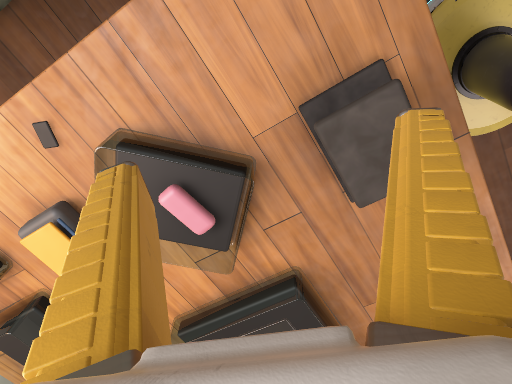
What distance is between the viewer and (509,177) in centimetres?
144.2

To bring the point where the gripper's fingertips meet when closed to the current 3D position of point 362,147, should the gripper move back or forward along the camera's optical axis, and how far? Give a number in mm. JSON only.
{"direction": "forward", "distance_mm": 368}

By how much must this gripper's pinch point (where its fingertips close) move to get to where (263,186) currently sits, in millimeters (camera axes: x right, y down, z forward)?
(10, 4, 492)

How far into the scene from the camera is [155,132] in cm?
61.1

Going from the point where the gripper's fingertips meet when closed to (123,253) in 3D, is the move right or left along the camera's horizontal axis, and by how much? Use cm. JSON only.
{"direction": "left", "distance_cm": 4.3}

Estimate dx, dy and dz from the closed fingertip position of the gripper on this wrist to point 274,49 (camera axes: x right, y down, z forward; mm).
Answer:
(24, -209, 367)

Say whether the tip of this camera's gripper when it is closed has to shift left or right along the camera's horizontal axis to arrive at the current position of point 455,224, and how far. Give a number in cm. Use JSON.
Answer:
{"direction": "right", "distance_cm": 4.2}

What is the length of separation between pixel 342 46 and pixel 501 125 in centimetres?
83.0

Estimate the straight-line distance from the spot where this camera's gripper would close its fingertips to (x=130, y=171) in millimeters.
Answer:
64

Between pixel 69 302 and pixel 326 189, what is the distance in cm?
60.3

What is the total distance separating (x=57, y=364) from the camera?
0.069 m

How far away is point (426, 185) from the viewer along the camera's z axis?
0.095 meters

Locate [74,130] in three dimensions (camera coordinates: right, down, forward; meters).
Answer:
(-0.329, -0.111, 0.615)

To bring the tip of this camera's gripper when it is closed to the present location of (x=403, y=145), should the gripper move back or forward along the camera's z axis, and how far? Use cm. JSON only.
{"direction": "back", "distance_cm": 4.6}

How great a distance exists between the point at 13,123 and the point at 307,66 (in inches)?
20.86

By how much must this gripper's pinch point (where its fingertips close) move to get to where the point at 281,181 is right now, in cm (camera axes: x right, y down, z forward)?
(4.4, -0.5, 48.5)

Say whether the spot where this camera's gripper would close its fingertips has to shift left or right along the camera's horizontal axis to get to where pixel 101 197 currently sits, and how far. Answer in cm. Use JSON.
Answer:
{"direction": "left", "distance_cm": 6.5}

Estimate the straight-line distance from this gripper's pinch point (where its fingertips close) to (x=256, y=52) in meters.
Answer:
0.424

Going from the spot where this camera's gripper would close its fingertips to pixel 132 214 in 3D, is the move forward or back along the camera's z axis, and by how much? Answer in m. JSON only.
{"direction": "back", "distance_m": 0.046}

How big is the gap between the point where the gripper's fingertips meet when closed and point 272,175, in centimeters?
48.0
